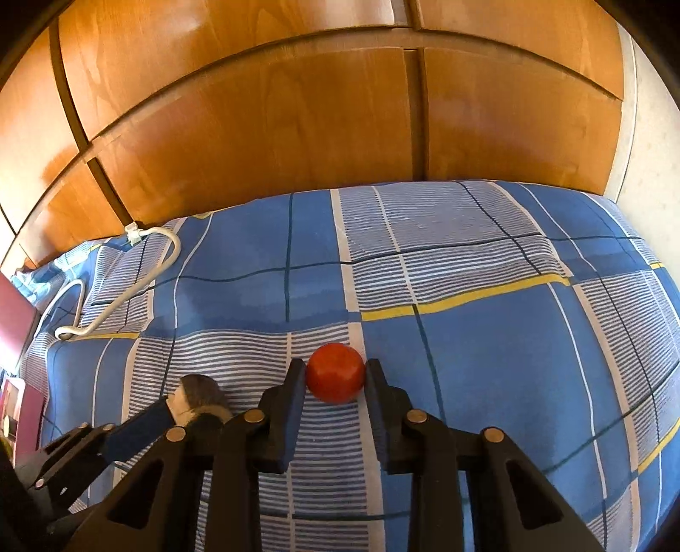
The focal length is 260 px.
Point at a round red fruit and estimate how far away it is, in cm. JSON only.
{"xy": [336, 372], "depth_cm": 10.8}
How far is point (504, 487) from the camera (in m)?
0.042
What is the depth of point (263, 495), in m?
0.095
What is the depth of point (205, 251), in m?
0.206
